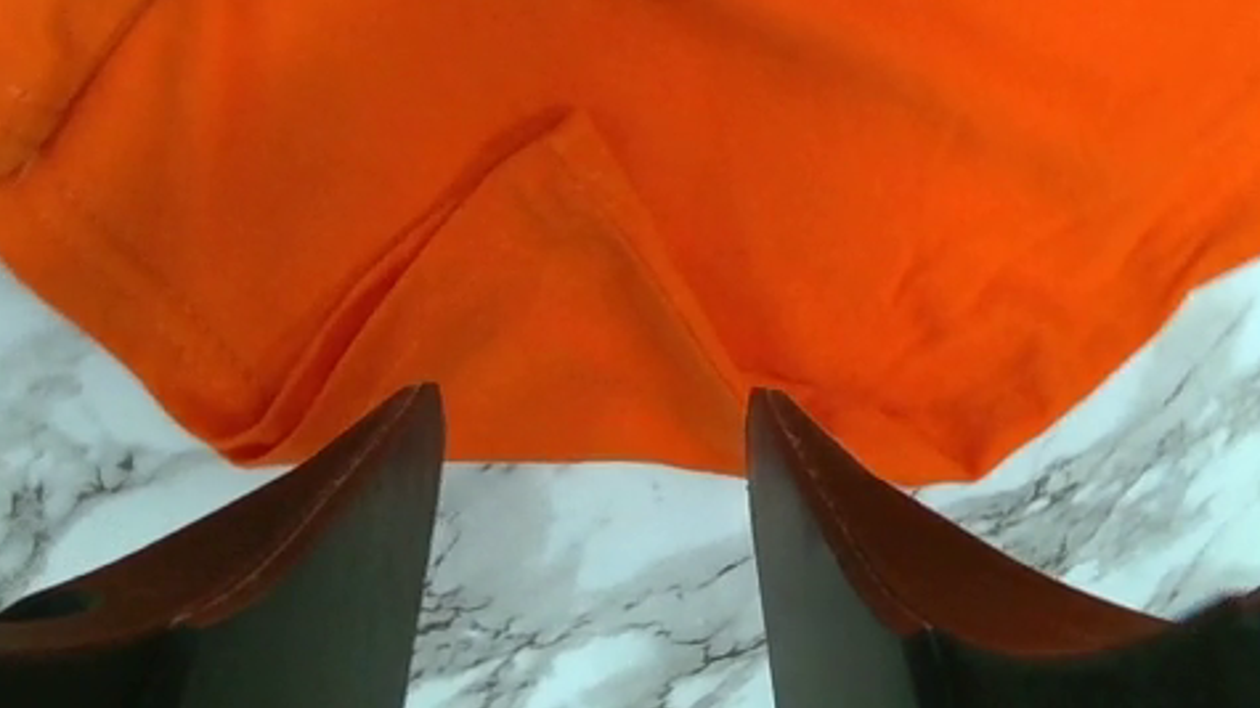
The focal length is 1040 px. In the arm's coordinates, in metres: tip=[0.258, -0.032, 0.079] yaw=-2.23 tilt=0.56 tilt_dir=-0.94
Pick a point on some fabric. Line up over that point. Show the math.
Fabric: pixel (598, 30)
Going straight down, the gripper lands at: (554, 277)
Gap right in the picture ≈ 0.009 m
Gap up in the picture ≈ 0.047 m
Picture right, in the arm's axes = (cos(yaw), sin(yaw)) = (cos(-2.23), sin(-2.23)) = (-0.612, -0.790)
Picture up, in the arm's axes = (-sin(yaw), cos(yaw)) = (0.790, -0.612)
Move = gap right × picture right + gap up × picture up = 0.009 × (-0.612, -0.790) + 0.047 × (0.790, -0.612) = (0.032, -0.036) m
New position = tip + move = (0.258, -0.032) + (0.032, -0.036) = (0.290, -0.068) m
Distance to move = √(0.032² + (-0.036)²) = 0.048 m
Lined up to begin with (within 0.02 m)? 0.048 ≥ 0.02, so no
